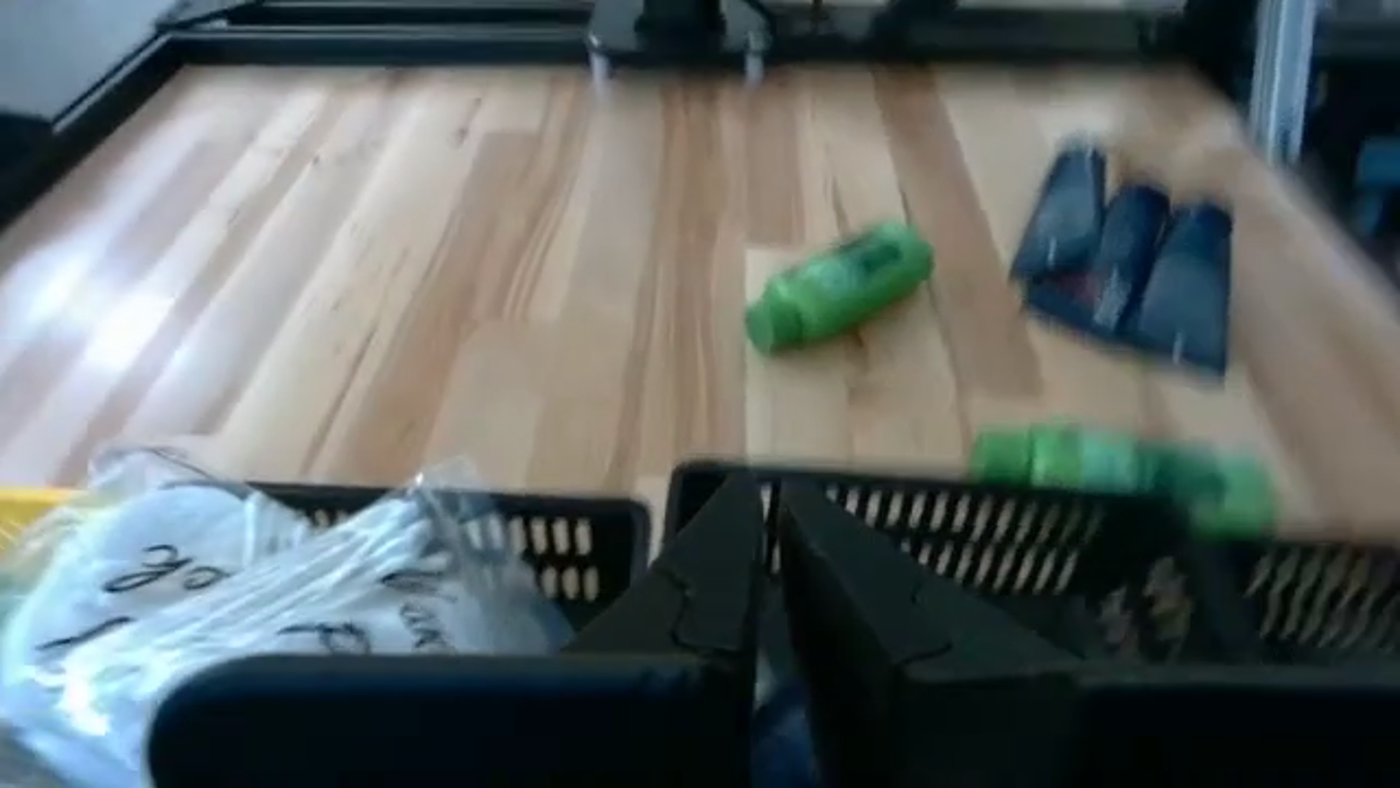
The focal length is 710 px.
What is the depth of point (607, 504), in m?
0.21
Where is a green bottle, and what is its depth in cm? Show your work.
Location: (858, 276)
Edges: (821, 255), (855, 323)
Size in the image = sqrt((855 - 821)^2 + (323 - 255)^2) = 76 px
Physical size ≈ 3.6 cm
Distance from the camera = focal length * physical size / size in the image = 710 * 3.6 / 76 = 33.6 cm
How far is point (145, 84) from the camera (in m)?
0.49
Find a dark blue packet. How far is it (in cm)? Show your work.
Location: (1057, 241)
Edges: (1037, 204), (1098, 228)
Size in the image = sqrt((1098 - 1037)^2 + (228 - 204)^2) = 66 px
Physical size ≈ 3.4 cm
Distance from the camera = focal length * physical size / size in the image = 710 * 3.4 / 66 = 36.6 cm
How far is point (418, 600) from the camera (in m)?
0.18
